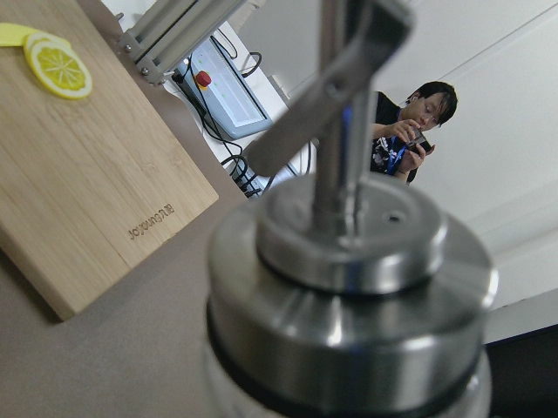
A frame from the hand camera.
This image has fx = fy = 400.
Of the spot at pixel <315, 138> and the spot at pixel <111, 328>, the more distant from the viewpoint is the spot at pixel <111, 328>.
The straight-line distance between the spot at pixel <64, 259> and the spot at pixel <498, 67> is 233.1 centimetres.
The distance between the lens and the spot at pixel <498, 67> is 208.2 centimetres.
